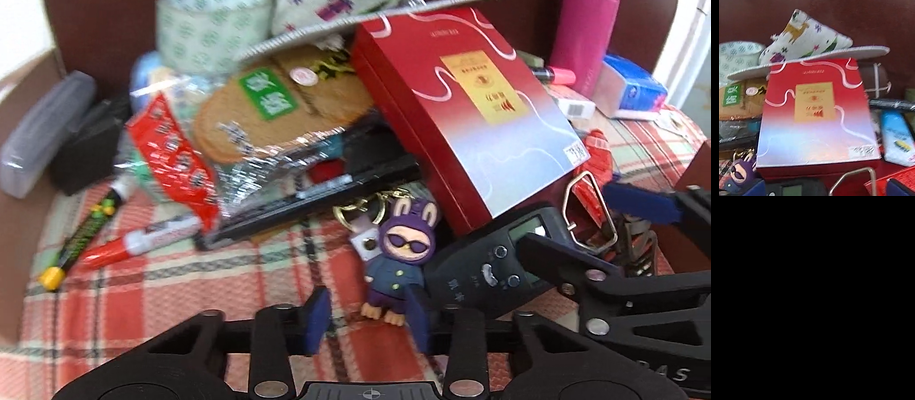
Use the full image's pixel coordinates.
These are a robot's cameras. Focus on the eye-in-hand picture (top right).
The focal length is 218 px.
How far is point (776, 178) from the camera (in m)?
0.18
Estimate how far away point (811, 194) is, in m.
0.16
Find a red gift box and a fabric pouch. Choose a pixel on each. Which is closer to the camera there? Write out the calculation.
Red gift box: pixel (818, 115), depth ≈ 19.7 cm
Fabric pouch: pixel (804, 37), depth ≈ 25.6 cm
Depths: 19.7 < 25.6
Closer to the camera: red gift box
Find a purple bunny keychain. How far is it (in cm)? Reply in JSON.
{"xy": [742, 172], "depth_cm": 19.7}
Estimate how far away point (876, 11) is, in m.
0.29
